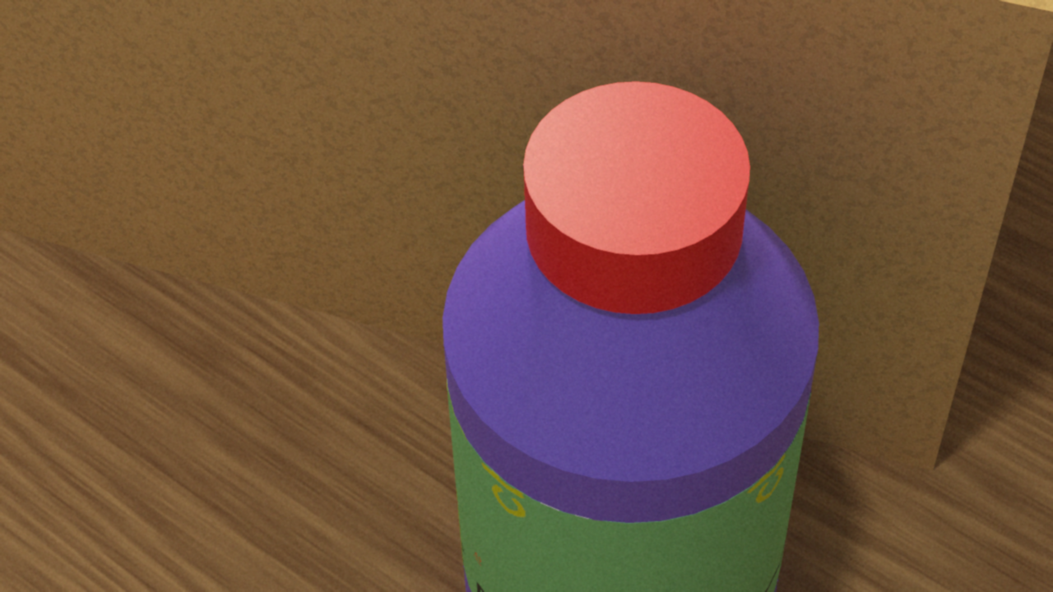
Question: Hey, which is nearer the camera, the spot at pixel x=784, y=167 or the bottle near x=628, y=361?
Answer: The bottle near x=628, y=361

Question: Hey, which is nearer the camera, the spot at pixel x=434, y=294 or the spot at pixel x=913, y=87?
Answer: The spot at pixel x=913, y=87

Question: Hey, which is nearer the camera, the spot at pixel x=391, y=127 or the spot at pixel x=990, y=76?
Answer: The spot at pixel x=990, y=76

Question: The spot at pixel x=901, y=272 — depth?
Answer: 12.9 inches

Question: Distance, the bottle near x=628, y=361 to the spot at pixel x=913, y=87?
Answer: 2.5 inches

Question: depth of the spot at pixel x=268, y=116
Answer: 13.8 inches

